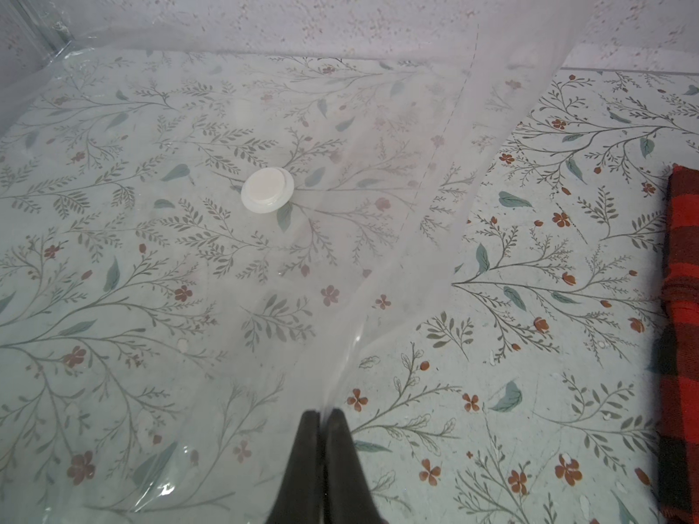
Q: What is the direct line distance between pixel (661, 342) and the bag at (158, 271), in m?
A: 0.41
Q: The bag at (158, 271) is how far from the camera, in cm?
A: 25
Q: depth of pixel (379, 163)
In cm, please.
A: 31
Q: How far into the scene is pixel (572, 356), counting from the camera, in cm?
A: 23
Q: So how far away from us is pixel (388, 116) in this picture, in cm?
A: 34
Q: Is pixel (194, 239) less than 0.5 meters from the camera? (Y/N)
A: Y
